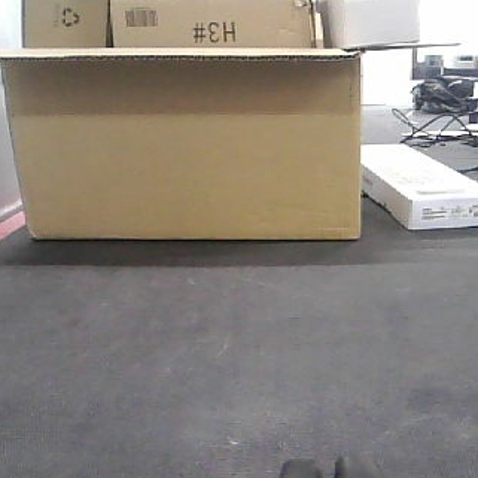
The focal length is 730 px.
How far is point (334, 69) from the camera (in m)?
0.905
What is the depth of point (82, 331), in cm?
69.4
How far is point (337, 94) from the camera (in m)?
0.922
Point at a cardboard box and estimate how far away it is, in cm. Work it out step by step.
Position in the image: (164, 143)
Edges: (14, 143), (359, 143)
Apparent span = 359 - 14 = 345 px
True span ~ 44.2 cm
Distance from the camera = focal length * true span / apparent span = 730 * 44.2 / 345 = 93.5 cm
